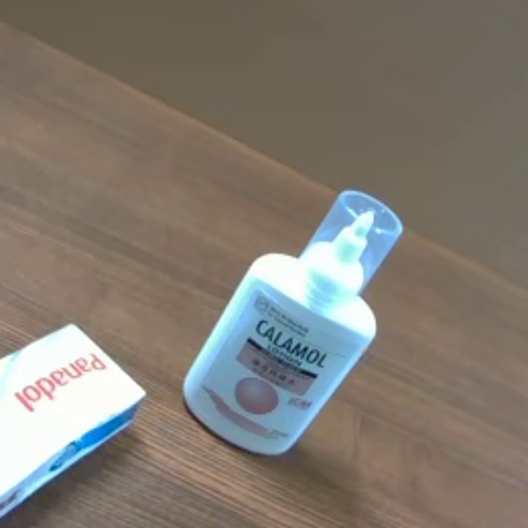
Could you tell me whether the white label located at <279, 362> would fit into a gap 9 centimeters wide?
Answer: Yes
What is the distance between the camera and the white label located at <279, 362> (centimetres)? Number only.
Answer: 29.3
